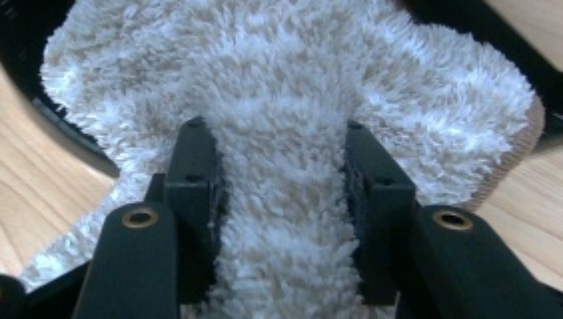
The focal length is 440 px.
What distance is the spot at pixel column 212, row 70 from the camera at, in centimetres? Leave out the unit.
12.2
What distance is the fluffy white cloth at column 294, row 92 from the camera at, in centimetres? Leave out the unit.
11.2
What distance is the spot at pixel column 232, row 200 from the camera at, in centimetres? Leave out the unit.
9.0
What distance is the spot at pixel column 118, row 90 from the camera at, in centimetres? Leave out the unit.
13.4
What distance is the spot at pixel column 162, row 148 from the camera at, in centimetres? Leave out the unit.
11.5
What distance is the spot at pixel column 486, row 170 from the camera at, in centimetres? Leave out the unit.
12.1
